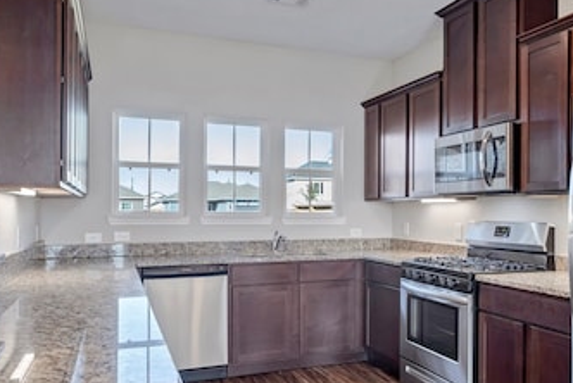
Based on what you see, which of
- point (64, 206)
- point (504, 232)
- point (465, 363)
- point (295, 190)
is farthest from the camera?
point (295, 190)

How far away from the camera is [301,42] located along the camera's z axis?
15.0 feet

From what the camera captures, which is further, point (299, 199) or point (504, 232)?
point (299, 199)

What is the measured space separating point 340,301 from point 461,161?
1.55 m

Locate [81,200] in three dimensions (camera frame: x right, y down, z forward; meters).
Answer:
(-1.66, 0.08, 4.16)

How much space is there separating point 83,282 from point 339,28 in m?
2.82

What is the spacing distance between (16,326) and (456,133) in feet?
9.61

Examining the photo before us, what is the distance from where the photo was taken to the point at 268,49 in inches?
185

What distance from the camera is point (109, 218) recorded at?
13.8ft

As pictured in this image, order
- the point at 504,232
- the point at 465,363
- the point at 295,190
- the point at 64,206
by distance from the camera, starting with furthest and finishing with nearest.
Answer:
the point at 295,190 > the point at 64,206 > the point at 504,232 > the point at 465,363

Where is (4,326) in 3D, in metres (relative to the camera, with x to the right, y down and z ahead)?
(-0.95, 0.46, 1.72)

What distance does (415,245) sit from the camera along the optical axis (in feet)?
15.2

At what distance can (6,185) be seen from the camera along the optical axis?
87.4 inches

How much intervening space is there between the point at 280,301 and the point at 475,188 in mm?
1745

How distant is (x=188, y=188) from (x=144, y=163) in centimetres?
44

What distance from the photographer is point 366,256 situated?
421cm

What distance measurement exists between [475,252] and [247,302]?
179 cm

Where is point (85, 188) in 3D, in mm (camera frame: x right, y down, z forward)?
(-1567, -16, 3985)

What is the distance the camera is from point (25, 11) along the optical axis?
226 cm

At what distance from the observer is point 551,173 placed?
2746 millimetres

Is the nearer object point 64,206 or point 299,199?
point 64,206

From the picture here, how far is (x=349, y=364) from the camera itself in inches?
162

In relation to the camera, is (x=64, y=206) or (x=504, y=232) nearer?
(x=504, y=232)
